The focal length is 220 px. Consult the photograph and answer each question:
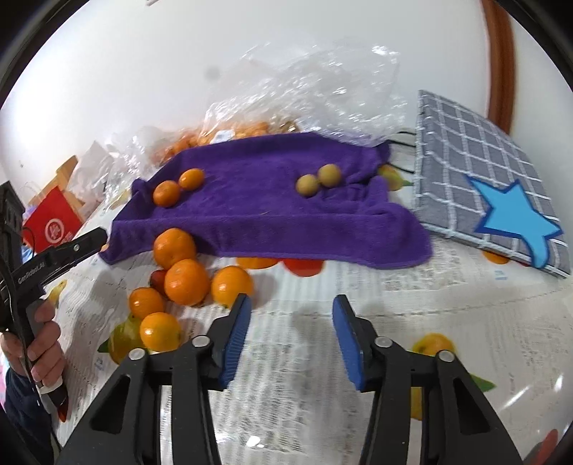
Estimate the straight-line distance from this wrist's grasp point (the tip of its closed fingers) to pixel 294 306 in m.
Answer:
0.035

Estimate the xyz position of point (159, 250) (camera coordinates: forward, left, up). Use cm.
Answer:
(17.9, 12.1, -0.6)

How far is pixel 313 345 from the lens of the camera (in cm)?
13.8

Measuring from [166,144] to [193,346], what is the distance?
1.606 ft

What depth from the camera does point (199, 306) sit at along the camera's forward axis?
17.1cm

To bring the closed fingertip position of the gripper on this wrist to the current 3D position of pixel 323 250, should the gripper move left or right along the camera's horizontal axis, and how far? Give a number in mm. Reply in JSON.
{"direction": "right", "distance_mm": 25}

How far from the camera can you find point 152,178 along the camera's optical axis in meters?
0.298

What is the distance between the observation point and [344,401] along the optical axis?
0.350ft

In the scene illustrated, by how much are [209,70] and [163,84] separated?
5.96 inches

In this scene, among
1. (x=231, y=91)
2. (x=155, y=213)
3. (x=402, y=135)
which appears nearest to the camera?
(x=155, y=213)

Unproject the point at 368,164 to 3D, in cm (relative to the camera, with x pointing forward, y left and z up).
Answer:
(22.9, -8.8, 9.1)

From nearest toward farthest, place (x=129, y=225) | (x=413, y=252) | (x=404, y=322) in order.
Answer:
(x=404, y=322) → (x=413, y=252) → (x=129, y=225)

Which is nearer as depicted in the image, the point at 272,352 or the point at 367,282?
the point at 272,352

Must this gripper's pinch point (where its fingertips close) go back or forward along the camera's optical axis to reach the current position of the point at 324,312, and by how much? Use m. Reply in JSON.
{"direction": "forward", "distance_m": 0.026}

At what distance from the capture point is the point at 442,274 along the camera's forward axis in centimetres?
15.5

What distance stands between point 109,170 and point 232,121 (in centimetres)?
42.9

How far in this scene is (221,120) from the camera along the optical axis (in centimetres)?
41.0

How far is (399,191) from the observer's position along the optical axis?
242 millimetres

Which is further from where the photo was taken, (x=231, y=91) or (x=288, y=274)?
(x=231, y=91)

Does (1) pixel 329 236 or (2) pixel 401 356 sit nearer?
(2) pixel 401 356

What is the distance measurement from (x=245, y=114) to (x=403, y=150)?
318mm

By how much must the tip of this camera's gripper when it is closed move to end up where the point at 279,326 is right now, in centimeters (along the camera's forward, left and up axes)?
(2.3, 0.9, -2.3)

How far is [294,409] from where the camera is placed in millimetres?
107

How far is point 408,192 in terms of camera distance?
23.9 cm

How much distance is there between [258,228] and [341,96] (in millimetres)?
278

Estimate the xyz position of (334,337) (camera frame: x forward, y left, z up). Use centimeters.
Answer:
(14.0, -3.0, -6.4)

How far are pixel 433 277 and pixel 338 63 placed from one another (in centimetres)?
31.4
